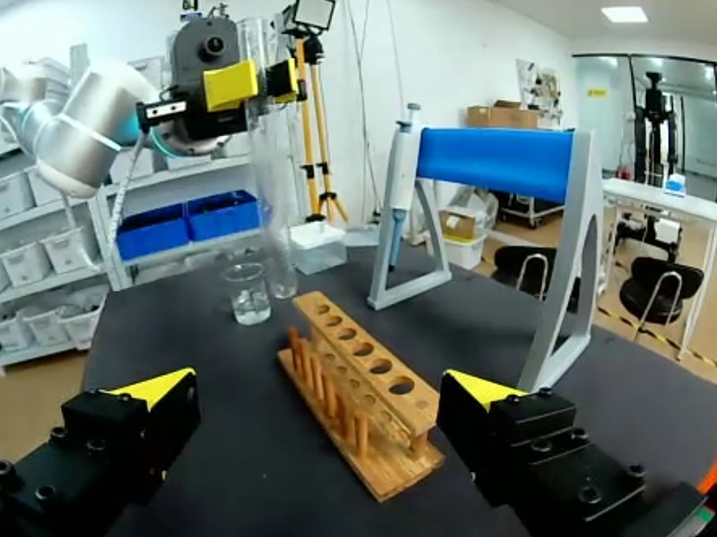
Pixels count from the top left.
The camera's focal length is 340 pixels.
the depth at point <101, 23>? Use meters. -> 1.360
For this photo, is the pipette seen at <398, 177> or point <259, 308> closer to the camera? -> pipette seen at <398, 177>
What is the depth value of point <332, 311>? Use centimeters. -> 37.4
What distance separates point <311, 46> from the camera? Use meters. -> 1.725
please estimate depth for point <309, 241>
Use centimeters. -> 66.7
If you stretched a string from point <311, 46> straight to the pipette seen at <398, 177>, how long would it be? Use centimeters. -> 180.0
